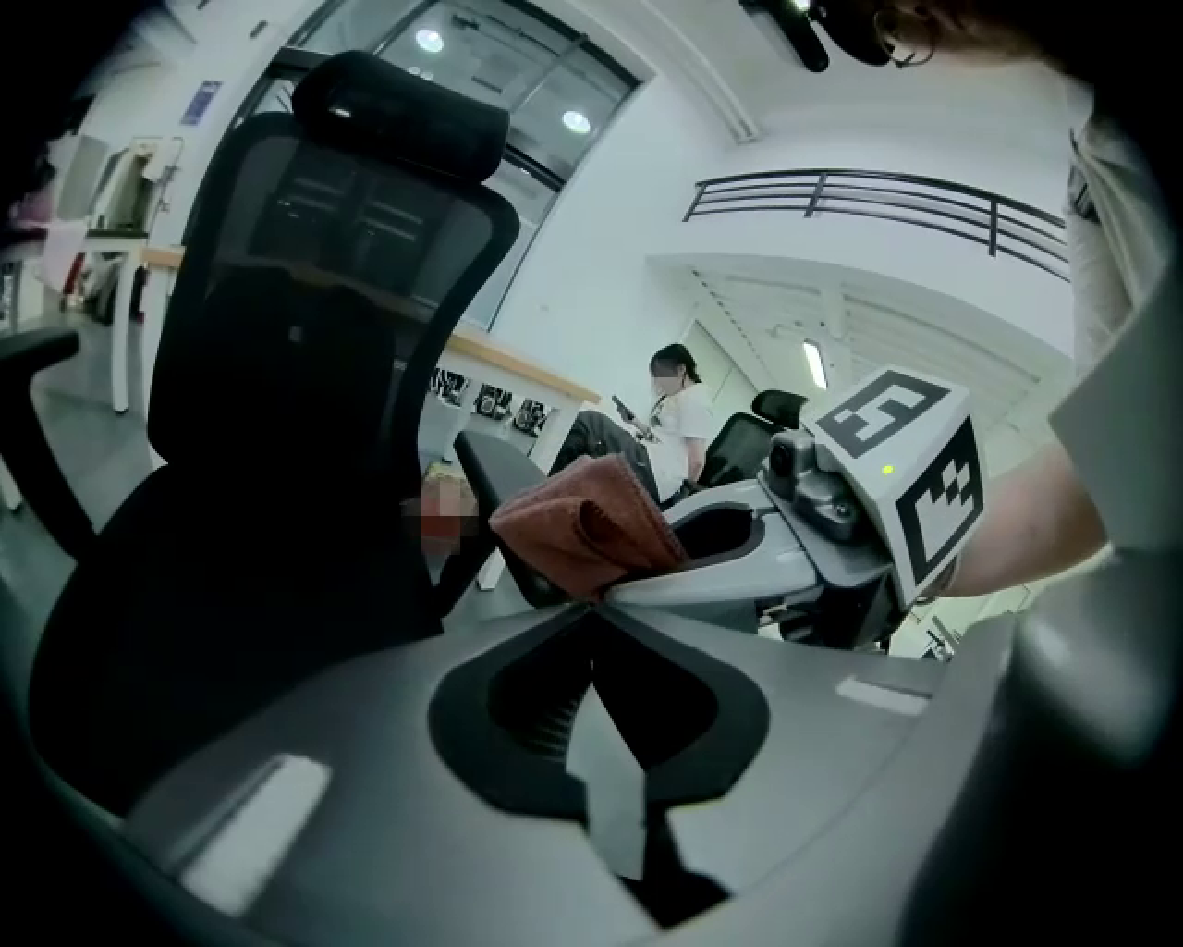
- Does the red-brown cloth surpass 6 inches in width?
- nope
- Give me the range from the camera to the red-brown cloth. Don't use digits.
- five inches
